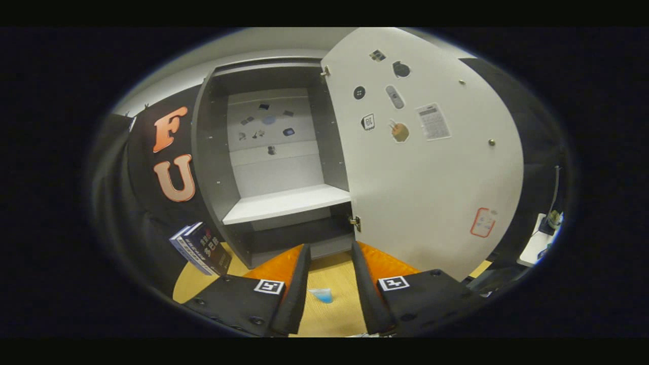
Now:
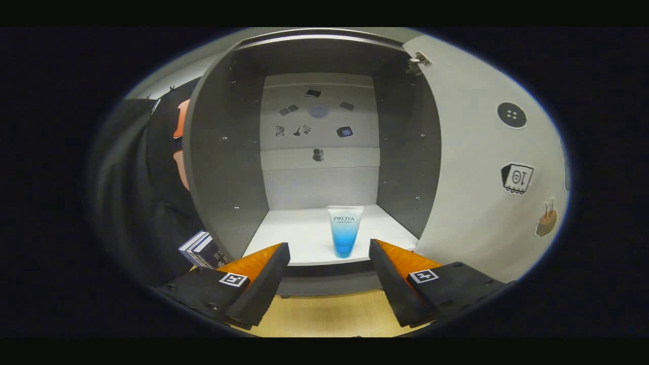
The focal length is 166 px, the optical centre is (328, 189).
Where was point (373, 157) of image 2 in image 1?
[313, 147]
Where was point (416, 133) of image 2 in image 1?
[331, 120]
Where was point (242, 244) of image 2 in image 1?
[223, 209]
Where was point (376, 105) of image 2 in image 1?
[310, 110]
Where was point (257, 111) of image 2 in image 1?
[225, 123]
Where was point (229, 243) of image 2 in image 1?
[215, 202]
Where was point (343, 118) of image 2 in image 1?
[286, 122]
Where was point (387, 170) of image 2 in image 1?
[323, 153]
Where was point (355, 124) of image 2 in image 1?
[295, 125]
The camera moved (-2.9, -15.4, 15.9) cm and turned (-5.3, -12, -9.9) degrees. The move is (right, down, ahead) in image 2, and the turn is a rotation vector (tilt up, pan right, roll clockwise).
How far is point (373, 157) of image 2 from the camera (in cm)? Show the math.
In image 1: (313, 147)
Lens distortion: too large to triangulate
Depth: about 54.4 cm
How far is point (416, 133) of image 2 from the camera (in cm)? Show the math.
In image 1: (331, 120)
Lens distortion: too large to triangulate
Depth: about 30.5 cm
